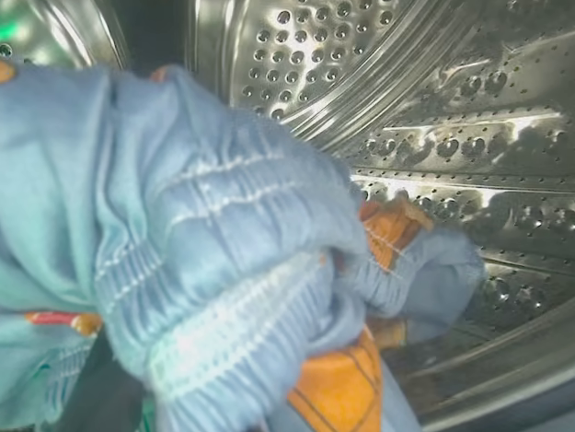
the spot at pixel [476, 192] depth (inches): 11
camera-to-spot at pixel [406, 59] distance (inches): 13
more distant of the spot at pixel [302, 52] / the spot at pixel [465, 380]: spot at pixel [302, 52]
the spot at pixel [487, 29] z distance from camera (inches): 12
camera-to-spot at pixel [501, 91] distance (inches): 12
